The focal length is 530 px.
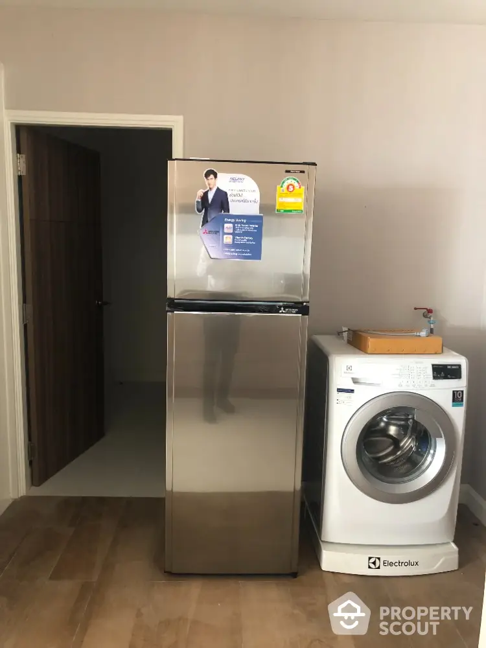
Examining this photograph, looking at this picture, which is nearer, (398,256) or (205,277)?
(205,277)

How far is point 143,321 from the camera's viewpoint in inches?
207

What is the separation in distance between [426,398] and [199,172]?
1.37 metres

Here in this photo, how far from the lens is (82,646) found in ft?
6.29

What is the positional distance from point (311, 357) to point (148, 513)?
4.01 ft

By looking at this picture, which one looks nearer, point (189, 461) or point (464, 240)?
point (189, 461)

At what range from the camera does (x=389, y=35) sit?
2725mm

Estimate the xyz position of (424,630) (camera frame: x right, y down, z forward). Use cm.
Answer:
(71, 120, 207)

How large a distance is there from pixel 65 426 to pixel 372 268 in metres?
2.11

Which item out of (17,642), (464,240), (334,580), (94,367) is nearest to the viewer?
(17,642)

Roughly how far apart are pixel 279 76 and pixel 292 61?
0.32ft

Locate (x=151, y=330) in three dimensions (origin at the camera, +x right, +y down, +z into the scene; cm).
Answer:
(-92, 7, 529)

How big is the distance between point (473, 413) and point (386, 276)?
94 centimetres

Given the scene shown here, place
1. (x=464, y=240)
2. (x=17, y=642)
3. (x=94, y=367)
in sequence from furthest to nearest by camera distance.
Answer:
1. (x=94, y=367)
2. (x=464, y=240)
3. (x=17, y=642)

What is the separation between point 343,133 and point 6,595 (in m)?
2.68

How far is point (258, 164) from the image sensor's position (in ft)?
6.83

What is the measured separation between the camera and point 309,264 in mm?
2143

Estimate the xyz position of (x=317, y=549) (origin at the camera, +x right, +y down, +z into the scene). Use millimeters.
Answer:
(354, 1064, 2488)

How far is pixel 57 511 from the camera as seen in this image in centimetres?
283

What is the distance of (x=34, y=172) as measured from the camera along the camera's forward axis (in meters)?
2.90

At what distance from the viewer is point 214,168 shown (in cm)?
206

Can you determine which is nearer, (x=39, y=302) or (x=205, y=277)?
(x=205, y=277)

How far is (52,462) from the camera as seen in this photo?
3199mm
